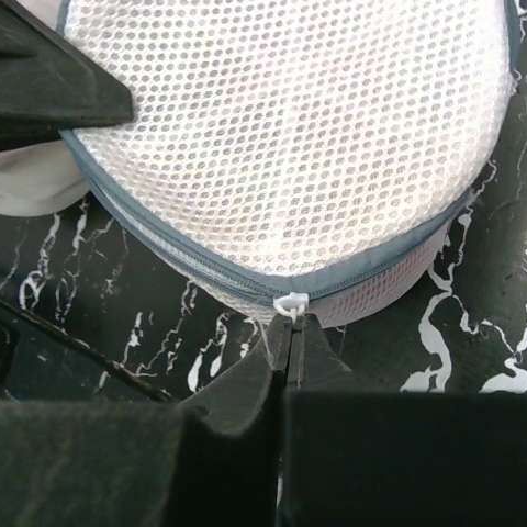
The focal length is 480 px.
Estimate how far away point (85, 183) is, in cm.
38.1
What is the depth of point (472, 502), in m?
0.029
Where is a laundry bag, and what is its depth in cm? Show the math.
Pixel: (288, 170)
Endpoints: (78, 163), (484, 163)
Apparent size = 484 - 78 = 406 px
Physical size ~ 13.1 cm
Depth = focal length * physical size / apparent size = 480 * 13.1 / 406 = 15.5 cm
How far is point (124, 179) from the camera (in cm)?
15.3
